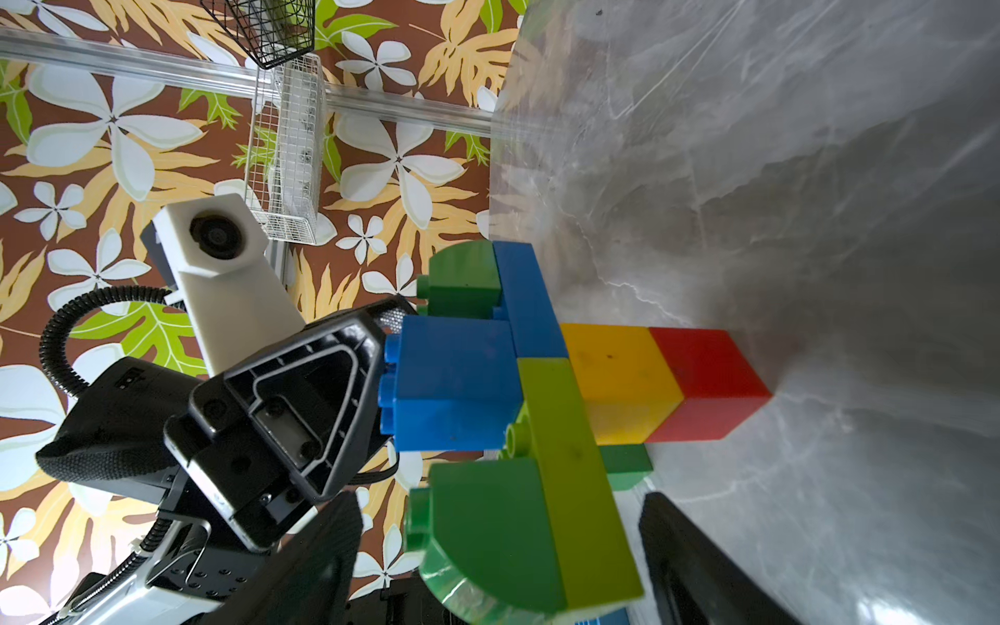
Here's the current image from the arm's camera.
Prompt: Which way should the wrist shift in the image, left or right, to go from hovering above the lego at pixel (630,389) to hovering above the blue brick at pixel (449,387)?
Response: Left

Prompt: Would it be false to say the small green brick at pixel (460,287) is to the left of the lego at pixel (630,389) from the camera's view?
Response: No

